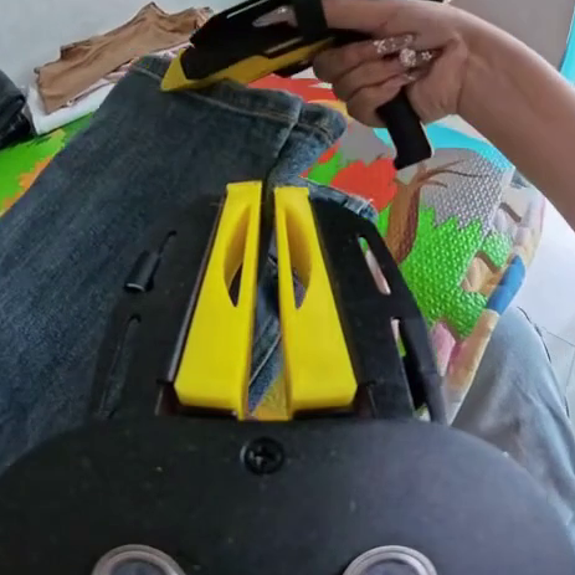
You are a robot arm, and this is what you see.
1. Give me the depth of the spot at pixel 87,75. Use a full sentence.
The z-distance from the camera to the spot at pixel 87,75 is 56.2 cm.
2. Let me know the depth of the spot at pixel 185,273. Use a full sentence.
Measured from the camera, the spot at pixel 185,273 is 8.8 cm away.
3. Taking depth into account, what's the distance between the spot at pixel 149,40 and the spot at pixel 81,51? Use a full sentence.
The spot at pixel 81,51 lies at a distance from the spot at pixel 149,40 of about 19.7 cm.
